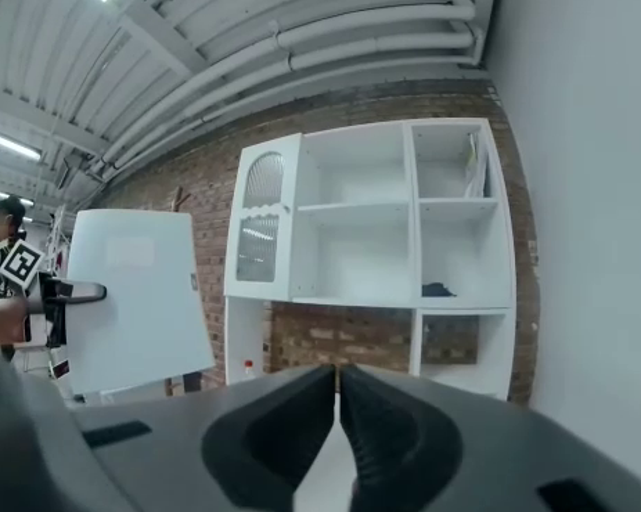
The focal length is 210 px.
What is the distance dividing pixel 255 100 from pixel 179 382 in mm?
1883

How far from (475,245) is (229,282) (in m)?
0.963

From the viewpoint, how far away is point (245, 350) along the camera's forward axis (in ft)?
2.781

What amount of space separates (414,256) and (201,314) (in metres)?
0.545

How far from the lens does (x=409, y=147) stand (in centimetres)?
61.7

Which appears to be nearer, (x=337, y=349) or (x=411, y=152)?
(x=411, y=152)

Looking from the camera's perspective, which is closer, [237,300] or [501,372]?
[501,372]

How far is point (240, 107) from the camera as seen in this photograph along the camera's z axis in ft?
4.496

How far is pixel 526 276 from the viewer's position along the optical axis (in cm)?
64.9

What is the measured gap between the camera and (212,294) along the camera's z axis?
1.220m

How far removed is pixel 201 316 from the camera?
0.353 m

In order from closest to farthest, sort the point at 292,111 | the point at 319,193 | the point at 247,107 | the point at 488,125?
the point at 488,125 → the point at 319,193 → the point at 292,111 → the point at 247,107

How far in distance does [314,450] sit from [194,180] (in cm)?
185.1

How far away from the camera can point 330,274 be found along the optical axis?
891 millimetres

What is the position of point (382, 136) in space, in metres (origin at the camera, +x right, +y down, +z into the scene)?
(0.232, -0.459, 0.716)

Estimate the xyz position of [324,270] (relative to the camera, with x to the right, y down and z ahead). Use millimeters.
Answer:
(18, 63, 902)

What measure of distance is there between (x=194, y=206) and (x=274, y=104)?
37.20 inches

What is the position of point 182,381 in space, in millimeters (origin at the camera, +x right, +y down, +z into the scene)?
(-866, 763, 1053)

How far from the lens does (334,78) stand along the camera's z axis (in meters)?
1.094

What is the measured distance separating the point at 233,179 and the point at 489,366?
1.629 metres

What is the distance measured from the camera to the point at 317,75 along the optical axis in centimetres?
103.3

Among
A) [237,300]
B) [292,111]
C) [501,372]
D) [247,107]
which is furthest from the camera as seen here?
[247,107]

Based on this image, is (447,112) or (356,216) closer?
(356,216)
